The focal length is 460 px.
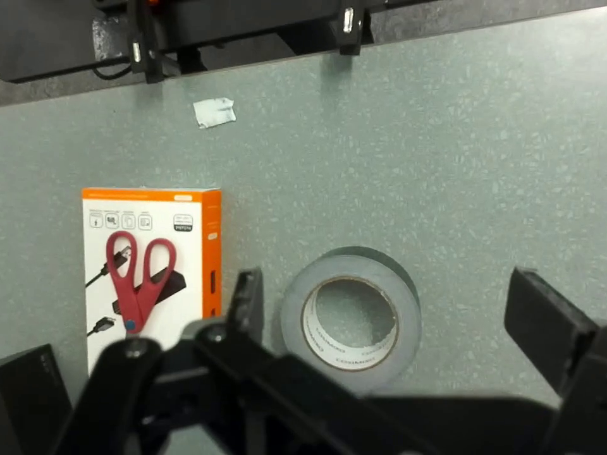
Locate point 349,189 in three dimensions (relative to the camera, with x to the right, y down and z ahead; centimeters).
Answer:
(4.2, -3.5, 42.5)

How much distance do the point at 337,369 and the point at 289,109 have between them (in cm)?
23.9

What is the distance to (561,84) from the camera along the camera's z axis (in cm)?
37.7

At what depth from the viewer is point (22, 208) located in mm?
515

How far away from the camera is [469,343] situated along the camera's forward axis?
41.6cm

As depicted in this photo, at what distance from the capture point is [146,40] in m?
0.408

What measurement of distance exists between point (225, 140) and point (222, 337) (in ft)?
1.173

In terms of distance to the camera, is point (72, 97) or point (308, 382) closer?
point (308, 382)

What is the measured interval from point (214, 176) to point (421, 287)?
0.733ft

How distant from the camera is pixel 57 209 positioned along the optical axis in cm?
50.3

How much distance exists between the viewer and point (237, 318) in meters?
0.125

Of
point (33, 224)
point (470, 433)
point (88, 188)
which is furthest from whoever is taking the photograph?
point (33, 224)

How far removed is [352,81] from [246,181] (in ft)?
0.442

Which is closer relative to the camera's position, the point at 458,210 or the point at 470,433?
the point at 470,433

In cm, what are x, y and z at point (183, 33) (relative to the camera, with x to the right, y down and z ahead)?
(-11.2, -18.2, 43.3)

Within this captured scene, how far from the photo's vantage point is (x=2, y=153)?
513 millimetres

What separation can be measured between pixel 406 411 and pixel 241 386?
1.32 inches

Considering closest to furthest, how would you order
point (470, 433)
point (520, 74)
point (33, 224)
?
point (470, 433) → point (520, 74) → point (33, 224)

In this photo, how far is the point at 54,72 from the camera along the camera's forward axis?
0.478 meters

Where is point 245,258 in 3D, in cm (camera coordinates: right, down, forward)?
(-5.8, 3.1, 45.8)

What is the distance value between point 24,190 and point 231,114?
260 mm

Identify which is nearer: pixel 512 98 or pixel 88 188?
pixel 512 98

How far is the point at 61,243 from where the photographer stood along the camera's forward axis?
19.99 inches
